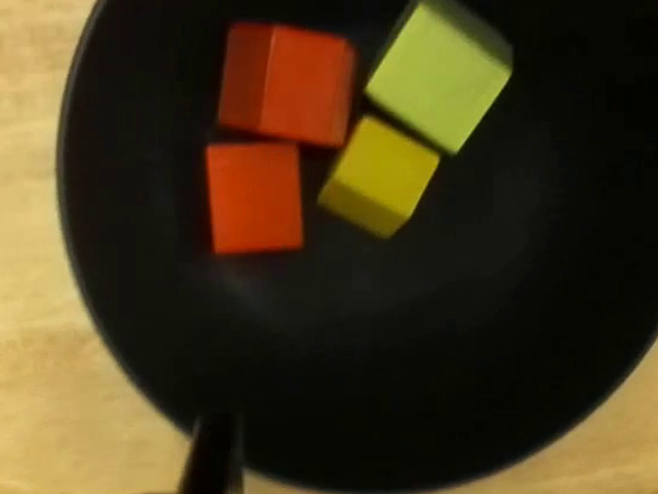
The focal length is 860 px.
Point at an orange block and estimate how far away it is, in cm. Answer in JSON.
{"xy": [255, 197], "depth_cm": 26.0}
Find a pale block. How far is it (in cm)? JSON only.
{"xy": [443, 79], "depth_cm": 24.3}
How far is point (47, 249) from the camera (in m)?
0.285
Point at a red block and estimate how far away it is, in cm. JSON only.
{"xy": [306, 85], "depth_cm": 24.0}
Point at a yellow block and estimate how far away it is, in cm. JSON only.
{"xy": [389, 166], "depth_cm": 26.0}
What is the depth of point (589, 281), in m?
0.263
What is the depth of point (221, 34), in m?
0.252
